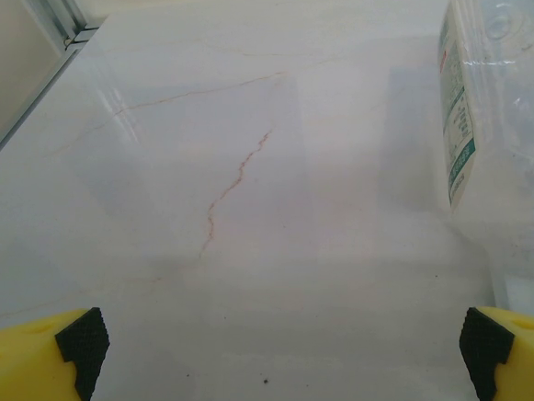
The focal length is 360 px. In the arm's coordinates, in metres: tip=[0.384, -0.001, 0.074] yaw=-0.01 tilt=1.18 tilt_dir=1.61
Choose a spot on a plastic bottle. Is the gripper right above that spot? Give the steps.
Plastic bottle: at (504, 38)
Spot straight below the gripper: (300, 385)
Error right in the picture ≈ 0.106 m
Error up in the picture ≈ 0.126 m
Picture right, in the arm's axes = (cos(yaw), sin(yaw)) = (cos(-0.01), sin(-0.01)) = (1.000, -0.010)
Picture up, in the arm's axes = (-sin(yaw), cos(yaw)) = (0.010, 1.000)
Move = error right × picture right + error up × picture up = 0.106 × (1.000, -0.010) + 0.126 × (0.010, 1.000) = (0.107, 0.125) m
Goal = tip + move = (0.384, -0.001) + (0.107, 0.125) = (0.491, 0.124) m
Distance to move = √(0.107² + 0.125²) = 0.165 m
Lined up (within 0.02 m)? 0.165 ≥ 0.02, so no
